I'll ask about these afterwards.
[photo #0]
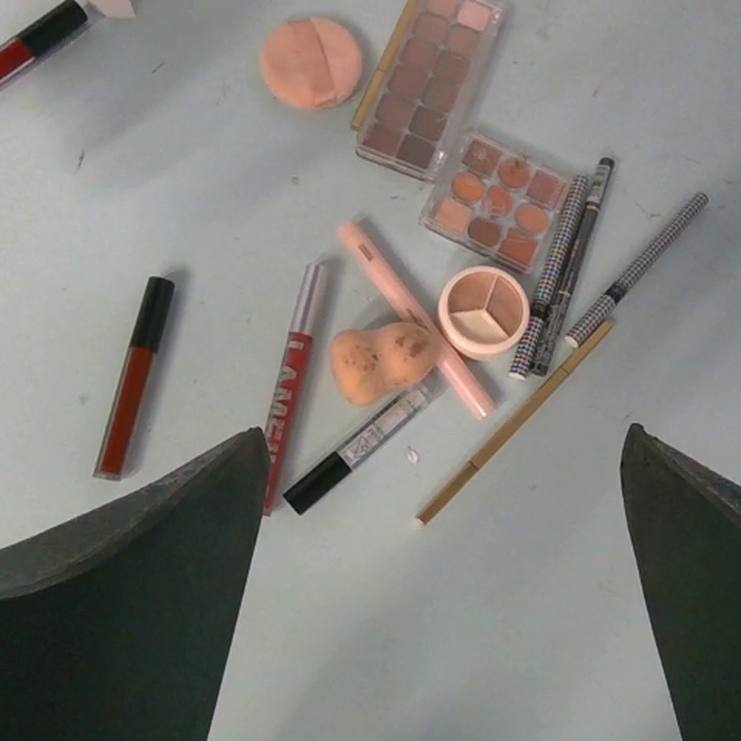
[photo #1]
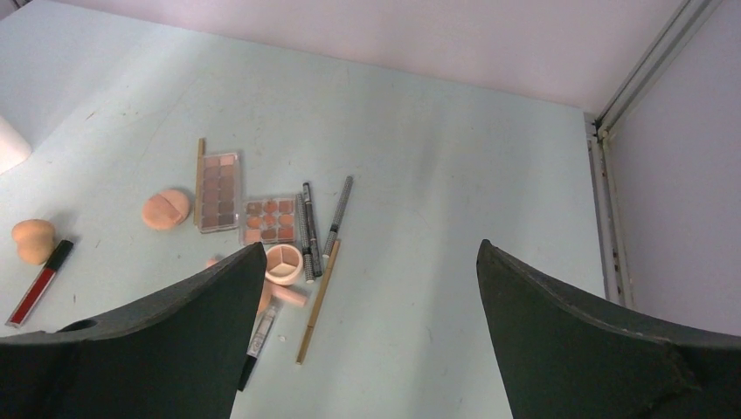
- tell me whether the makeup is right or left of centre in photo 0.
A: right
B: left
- B: left
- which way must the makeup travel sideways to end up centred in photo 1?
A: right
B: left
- A: right
